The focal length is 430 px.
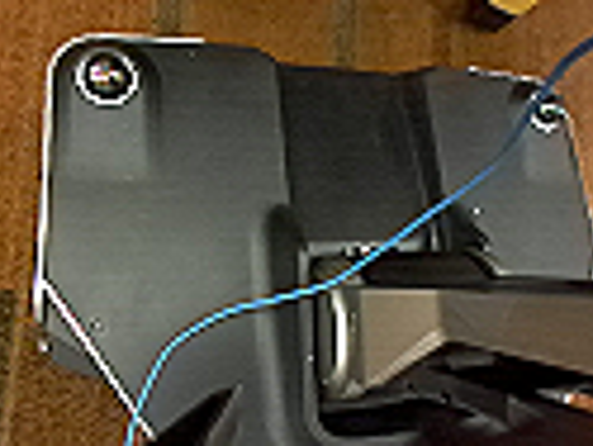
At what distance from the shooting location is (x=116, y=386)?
0.359 metres

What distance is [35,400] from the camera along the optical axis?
0.610 metres

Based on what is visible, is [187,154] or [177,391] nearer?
[177,391]

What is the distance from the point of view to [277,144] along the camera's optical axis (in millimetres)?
448

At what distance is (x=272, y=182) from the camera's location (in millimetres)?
436

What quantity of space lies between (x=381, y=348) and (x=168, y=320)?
0.188m

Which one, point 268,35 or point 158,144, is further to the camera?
point 268,35

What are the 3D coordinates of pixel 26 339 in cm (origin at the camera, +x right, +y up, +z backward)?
(-38.5, -16.6, -61.4)

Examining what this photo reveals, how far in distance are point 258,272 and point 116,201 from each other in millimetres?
145

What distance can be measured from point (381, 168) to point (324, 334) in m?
0.243

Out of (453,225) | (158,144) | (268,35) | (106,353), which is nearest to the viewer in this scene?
(106,353)

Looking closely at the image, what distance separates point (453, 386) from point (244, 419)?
195 mm

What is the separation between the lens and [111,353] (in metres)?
0.363

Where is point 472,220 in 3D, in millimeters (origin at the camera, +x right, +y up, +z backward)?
(207, 3, -507)

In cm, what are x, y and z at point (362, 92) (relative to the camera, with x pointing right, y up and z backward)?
(8.5, 16.7, -55.0)

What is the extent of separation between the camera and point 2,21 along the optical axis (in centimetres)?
64.3

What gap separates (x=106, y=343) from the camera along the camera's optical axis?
14.36 inches

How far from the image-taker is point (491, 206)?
0.520 m

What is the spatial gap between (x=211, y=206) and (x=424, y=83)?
1.024ft

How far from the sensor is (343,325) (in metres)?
0.337

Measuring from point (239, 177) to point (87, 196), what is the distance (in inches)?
5.47

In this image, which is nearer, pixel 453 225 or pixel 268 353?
pixel 268 353

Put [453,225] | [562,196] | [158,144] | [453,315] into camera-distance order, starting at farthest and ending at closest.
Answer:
[562,196] → [453,225] → [158,144] → [453,315]
